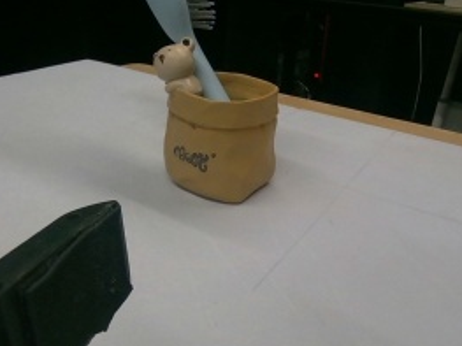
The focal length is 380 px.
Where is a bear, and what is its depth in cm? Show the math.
Pixel: (173, 58)
Opposite edges: (156, 71), (194, 65)
Size in the image = √((194 - 156)² + (71 - 65)²) = 38 px
True size ≈ 2.5 cm
Distance from the camera = focal length × true size / size in the image = 380 × 2.5 / 38 = 25.0 cm
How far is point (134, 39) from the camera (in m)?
1.48
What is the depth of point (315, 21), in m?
1.83
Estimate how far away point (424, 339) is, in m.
0.18
